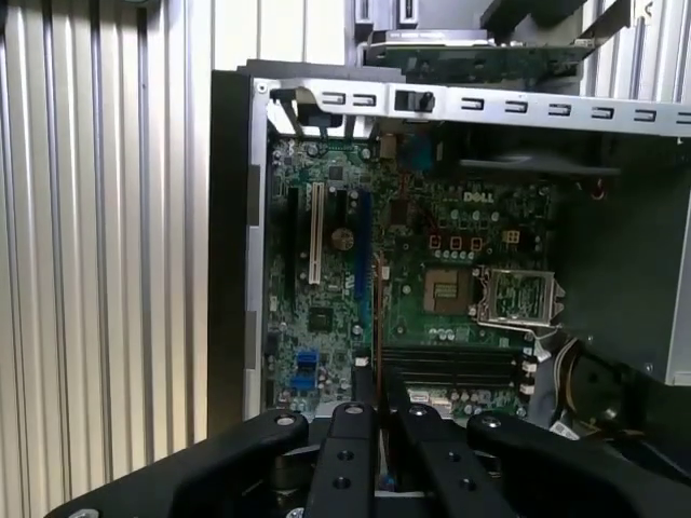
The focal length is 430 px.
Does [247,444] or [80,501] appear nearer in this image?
[80,501]

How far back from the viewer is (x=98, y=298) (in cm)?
39.2

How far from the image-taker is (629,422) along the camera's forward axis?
15.73 inches

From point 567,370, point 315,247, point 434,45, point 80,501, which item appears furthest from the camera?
point 567,370

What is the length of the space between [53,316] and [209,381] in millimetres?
269

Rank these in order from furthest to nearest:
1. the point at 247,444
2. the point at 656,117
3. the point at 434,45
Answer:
the point at 434,45 → the point at 656,117 → the point at 247,444

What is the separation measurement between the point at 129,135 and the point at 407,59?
0.25 metres

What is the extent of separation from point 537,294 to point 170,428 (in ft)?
1.20

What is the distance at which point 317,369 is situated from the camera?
1.264 feet

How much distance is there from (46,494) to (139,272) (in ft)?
0.80

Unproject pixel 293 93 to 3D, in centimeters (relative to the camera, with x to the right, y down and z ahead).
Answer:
(-2.7, -8.6, 21.4)

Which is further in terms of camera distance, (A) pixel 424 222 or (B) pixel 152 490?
(A) pixel 424 222

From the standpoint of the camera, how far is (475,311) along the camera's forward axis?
38.0cm

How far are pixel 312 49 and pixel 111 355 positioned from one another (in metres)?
0.34

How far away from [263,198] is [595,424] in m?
0.35

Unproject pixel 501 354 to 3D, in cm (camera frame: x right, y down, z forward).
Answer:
(14.0, 8.2, 38.3)

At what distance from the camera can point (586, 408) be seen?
0.41 meters

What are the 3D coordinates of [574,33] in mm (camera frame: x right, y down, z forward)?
(198, -200, 366)

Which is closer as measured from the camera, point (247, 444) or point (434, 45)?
point (247, 444)

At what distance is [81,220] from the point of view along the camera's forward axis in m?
0.38

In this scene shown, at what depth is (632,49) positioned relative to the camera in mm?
373

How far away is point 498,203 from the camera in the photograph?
1.219 feet

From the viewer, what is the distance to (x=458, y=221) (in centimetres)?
37.2
